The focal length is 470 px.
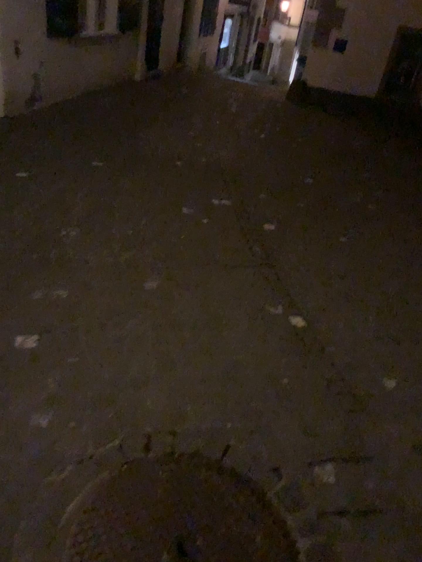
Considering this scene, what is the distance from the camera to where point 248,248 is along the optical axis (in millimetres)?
3627

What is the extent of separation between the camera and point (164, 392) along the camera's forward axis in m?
2.03

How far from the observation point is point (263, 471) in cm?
172

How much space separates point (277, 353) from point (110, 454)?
1.06m

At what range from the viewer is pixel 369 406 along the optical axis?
217 centimetres

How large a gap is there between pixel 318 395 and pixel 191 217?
86.7 inches

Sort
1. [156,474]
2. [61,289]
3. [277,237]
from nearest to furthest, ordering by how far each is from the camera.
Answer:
[156,474]
[61,289]
[277,237]

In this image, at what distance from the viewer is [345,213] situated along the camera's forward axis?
459cm

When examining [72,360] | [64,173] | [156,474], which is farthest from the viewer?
[64,173]

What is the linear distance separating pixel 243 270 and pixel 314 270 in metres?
0.55

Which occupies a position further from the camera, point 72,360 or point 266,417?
point 72,360

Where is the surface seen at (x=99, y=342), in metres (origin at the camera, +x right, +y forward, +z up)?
(-0.55, 2.29, -0.33)

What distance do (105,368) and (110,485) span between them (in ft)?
2.08

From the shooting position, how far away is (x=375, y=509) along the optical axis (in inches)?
64.6

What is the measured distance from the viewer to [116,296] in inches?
106

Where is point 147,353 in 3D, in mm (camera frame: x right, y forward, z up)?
(-306, 2262, -382)

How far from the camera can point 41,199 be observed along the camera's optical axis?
376 centimetres

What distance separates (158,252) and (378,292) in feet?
5.08

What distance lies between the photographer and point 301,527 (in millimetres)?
1521

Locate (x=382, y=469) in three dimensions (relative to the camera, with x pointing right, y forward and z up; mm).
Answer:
(673, 1819, -762)

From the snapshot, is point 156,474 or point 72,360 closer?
point 156,474

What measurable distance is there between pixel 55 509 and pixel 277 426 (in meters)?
0.92
